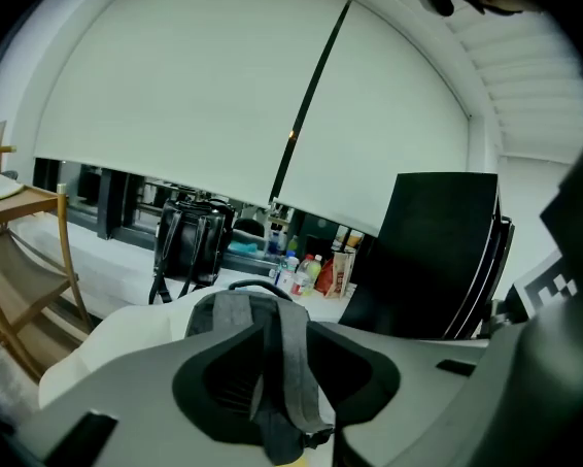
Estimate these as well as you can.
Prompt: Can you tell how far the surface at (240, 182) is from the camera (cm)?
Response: 59.1 centimeters

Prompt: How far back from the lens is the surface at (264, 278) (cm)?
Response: 77.2 centimeters

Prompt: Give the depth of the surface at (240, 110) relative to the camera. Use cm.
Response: 52.2 centimeters

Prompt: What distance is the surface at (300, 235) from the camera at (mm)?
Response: 1285 millimeters

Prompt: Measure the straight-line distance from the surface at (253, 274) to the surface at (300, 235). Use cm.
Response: 60.6 centimeters

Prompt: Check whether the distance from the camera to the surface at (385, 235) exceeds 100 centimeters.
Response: nope

